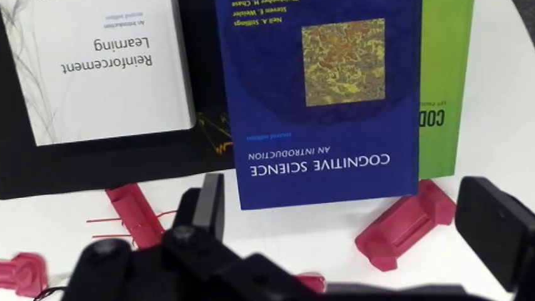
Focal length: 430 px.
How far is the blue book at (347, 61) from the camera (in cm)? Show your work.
Real size ≈ 18.2 cm
Opposite edges: (224, 75), (419, 54)
Size in the image = √((419 − 224)² + (75 − 54)²) = 196 px
Depth = focal length × real size ÷ size in the image = 430 × 18.2 ÷ 196 = 39.9 cm
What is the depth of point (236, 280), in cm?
9.1
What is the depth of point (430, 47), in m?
0.430
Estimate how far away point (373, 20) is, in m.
0.387
